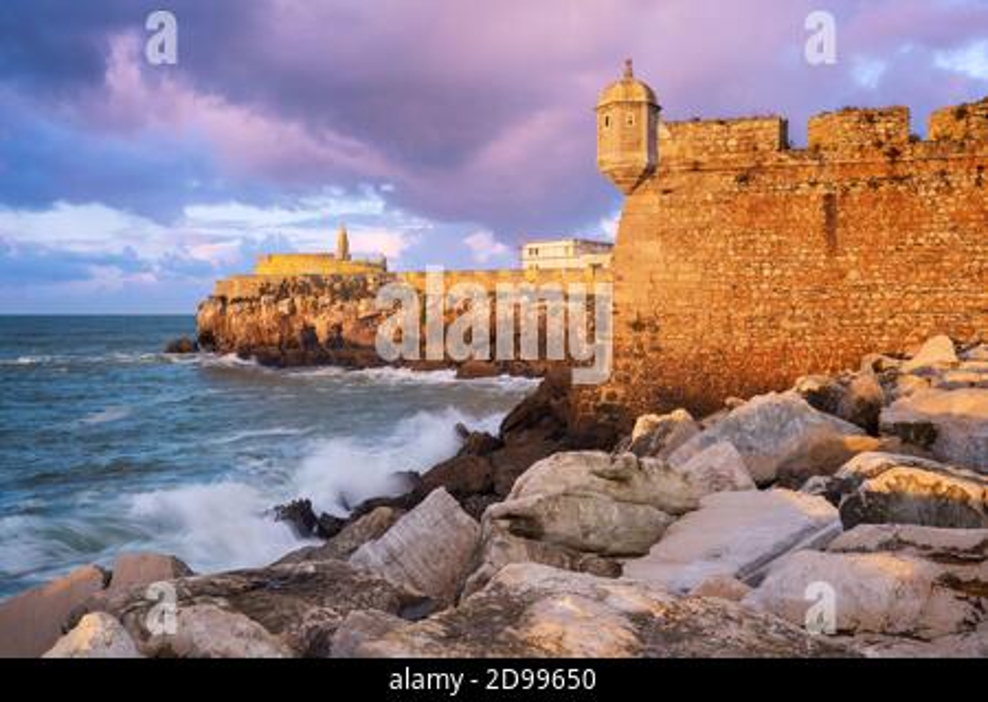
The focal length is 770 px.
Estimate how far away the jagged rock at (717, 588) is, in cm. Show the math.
Edges: (698, 584), (749, 591)
Real span ≈ 27.5 cm
Apparent span = √((749 - 698)² + (591 - 584)²) = 51 px
Depth = focal length × real span / apparent span = 770 × 27.5 / 51 = 415.2 cm
